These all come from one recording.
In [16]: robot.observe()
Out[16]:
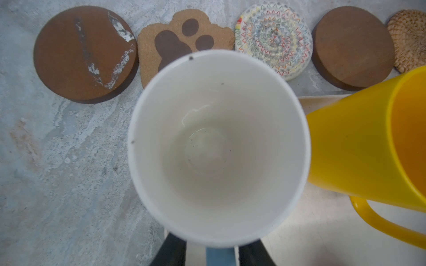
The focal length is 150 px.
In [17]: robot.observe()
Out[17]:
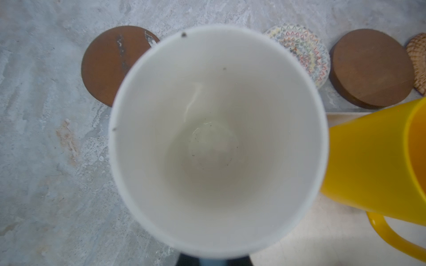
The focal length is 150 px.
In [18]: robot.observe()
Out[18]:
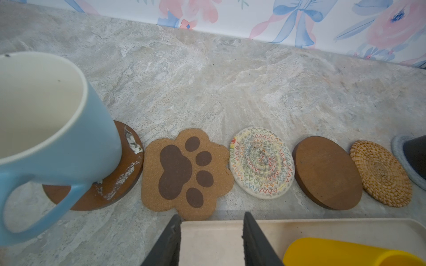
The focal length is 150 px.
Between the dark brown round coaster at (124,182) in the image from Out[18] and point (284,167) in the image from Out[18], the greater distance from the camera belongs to point (284,167) in the image from Out[18].
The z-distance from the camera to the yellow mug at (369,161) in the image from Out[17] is 10.6 centimeters.
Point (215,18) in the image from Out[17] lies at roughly 22.3 centimeters from the camera.
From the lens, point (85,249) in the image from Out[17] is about 16.4 centimeters away.
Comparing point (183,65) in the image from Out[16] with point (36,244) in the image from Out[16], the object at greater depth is point (36,244) in the image from Out[16].
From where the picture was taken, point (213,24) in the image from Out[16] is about 18.8 centimeters away.
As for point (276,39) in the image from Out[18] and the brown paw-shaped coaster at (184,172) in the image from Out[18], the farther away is point (276,39) in the image from Out[18].
